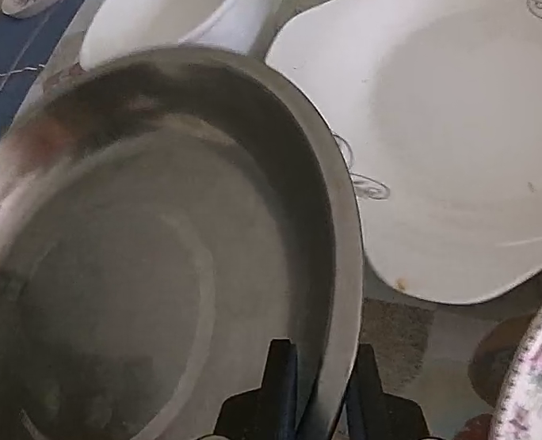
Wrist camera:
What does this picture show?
It shows a close view of a dark gripper at the rim of a round metal pan, with white dishes nearby.
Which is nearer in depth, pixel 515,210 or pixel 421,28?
pixel 515,210
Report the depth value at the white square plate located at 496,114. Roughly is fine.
19 centimetres
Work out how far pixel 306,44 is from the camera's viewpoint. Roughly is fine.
22 centimetres
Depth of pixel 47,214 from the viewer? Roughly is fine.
22 centimetres
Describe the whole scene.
A large, round metal pan fills the left side, with the dark tips of a gripper at its rim. A white plate with rounded corners and thin looping decorations is on the right, and part of another white dish shows behind the pan. The edge of something with a pink floral pattern is visible at the lower right, and the surface underneath has a patchy grey and brown pattern.
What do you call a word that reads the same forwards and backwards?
It is called a palindrome.
